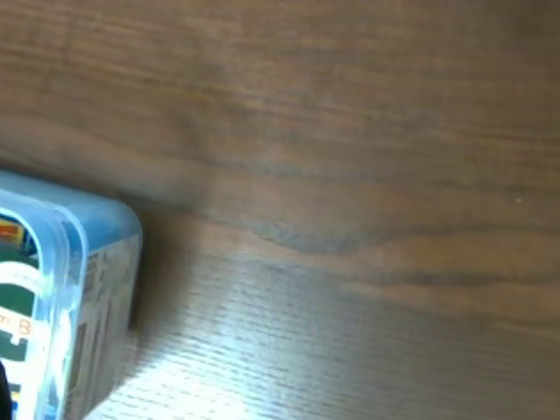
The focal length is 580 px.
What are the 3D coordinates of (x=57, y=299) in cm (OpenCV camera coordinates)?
(-8.8, 3.6, 23.2)

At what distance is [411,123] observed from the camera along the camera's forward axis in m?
0.278

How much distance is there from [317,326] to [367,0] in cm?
16.4

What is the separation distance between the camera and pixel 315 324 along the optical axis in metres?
0.298

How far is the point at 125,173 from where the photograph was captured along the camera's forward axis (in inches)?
12.37

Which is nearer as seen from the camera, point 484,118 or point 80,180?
point 484,118

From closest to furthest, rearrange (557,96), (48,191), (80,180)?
1. (557,96)
2. (48,191)
3. (80,180)

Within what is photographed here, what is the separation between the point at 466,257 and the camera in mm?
278

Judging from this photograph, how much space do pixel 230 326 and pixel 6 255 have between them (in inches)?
4.54

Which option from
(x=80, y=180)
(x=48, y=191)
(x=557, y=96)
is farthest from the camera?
(x=80, y=180)

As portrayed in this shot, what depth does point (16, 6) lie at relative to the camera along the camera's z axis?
0.321 meters

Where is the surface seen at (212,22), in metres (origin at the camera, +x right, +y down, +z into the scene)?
(-0.035, -0.097, 0.296)

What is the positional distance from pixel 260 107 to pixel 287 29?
0.041m

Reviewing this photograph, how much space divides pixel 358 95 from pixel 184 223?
11.3 cm

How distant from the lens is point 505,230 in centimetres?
27.3

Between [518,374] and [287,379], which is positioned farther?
[287,379]

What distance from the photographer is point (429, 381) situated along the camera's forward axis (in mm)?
287

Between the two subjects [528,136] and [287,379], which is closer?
[528,136]

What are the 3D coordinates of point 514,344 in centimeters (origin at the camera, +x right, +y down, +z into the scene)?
(11.3, 6.5, 27.6)

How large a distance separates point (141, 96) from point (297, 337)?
0.496 ft

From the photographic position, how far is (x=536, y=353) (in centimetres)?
27.4

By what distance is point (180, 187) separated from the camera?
308mm

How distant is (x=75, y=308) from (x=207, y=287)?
0.277ft
